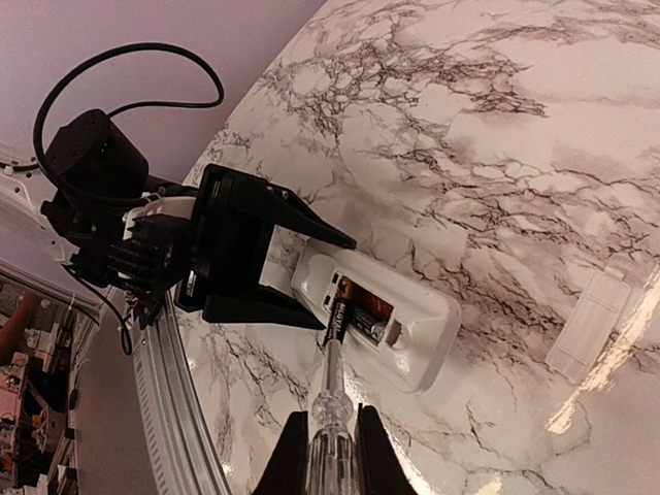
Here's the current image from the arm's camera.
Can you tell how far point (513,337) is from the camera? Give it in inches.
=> 6.6 in.
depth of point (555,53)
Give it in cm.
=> 21.0 cm.
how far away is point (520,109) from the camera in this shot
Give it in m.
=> 0.217 m.
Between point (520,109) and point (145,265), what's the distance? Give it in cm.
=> 25.5 cm.
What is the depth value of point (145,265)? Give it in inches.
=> 5.6 in.
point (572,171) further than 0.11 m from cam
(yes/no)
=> Yes.
